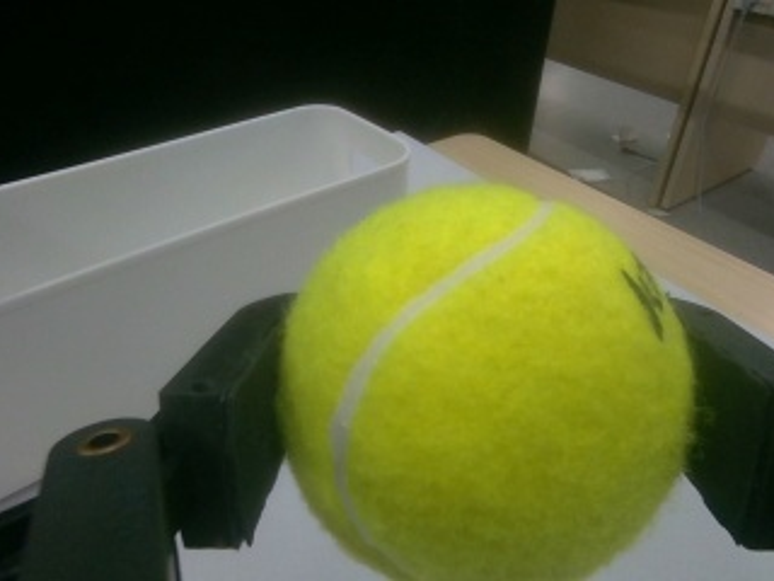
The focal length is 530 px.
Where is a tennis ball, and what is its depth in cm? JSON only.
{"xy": [484, 405], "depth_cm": 6.7}
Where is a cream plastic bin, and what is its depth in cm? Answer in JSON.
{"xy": [141, 284], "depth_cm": 20.7}
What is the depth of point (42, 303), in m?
0.186
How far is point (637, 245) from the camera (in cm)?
42.1
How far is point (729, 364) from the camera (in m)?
0.078
